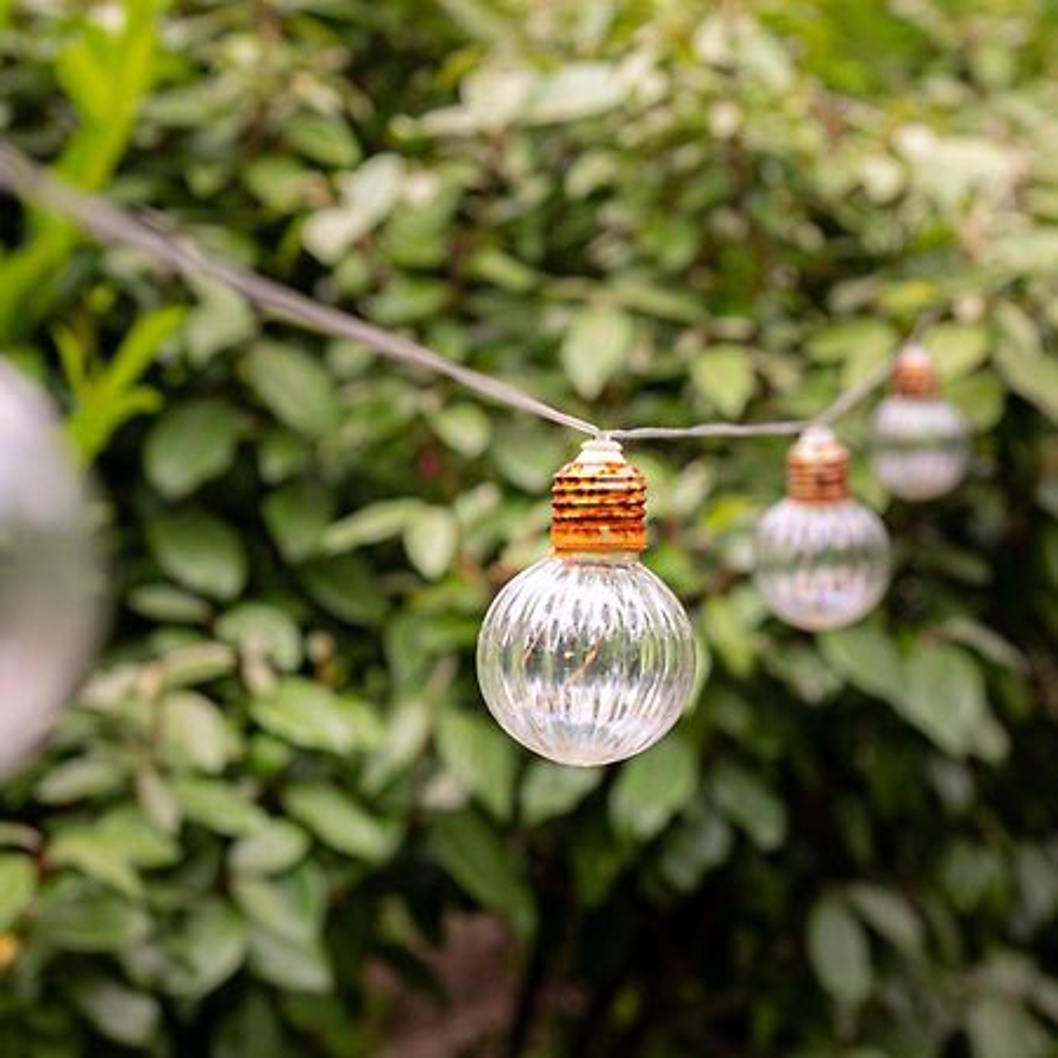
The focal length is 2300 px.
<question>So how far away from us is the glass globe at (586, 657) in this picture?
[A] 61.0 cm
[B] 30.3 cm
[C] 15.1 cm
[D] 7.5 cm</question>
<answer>A</answer>
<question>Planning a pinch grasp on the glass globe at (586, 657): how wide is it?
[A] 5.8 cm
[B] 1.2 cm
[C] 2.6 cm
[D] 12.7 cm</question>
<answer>A</answer>
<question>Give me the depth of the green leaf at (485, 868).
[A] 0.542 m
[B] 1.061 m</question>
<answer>B</answer>
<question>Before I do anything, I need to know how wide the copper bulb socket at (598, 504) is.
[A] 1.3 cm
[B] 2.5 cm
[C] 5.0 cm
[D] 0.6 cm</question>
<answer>B</answer>
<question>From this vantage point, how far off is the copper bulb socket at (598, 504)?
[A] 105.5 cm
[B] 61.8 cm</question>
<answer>B</answer>
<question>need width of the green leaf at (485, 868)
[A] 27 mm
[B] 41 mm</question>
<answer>A</answer>
